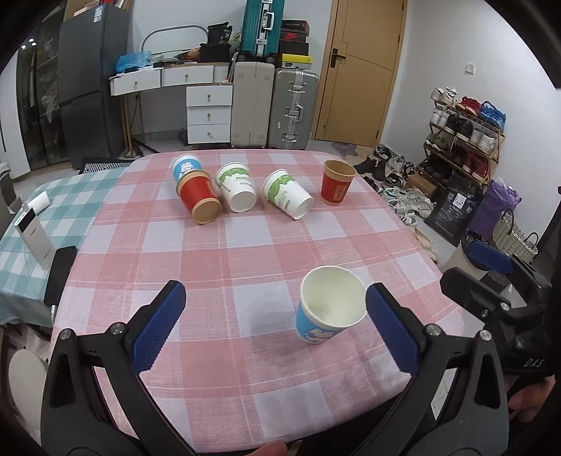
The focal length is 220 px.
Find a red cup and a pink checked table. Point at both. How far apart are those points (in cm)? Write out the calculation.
Red cup: pixel (199, 199), depth ≈ 35.0 cm
Pink checked table: pixel (245, 246), depth ≈ 35.0 cm
Difference across the image ≈ 11.2 cm
Depth difference = 35.0 - 35.0 = 0.0 cm
Straight-line distance = sqrt(difference across the image^2 + depth difference^2) = sqrt(11.2^2 + 0.0^2) = 11.2 cm
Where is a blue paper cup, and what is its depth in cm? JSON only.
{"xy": [327, 312], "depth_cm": 24.6}
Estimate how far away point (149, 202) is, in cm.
40.4
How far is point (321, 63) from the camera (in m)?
1.75
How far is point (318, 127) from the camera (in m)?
2.23
